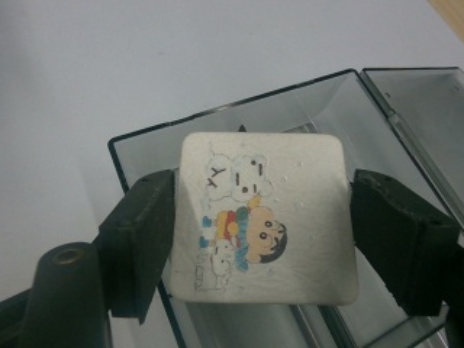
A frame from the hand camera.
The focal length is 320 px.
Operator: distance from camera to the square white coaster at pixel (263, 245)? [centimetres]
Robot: 8.6
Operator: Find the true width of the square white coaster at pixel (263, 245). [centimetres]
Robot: 4.9
